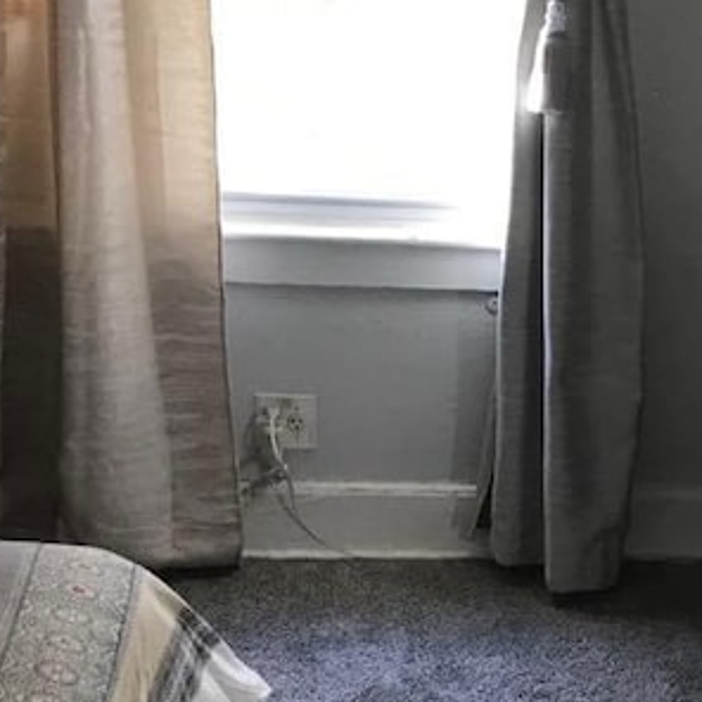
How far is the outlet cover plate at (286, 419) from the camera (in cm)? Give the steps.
Opposite edges: (255, 415), (318, 415)
True size: about 11.4 cm
Apparent size = 318 - 255 = 63 px
Focal length: about 1760 px
Distance from the camera = focal length * true size / apparent size = 1760 * 11.4 / 63 = 318.5 cm
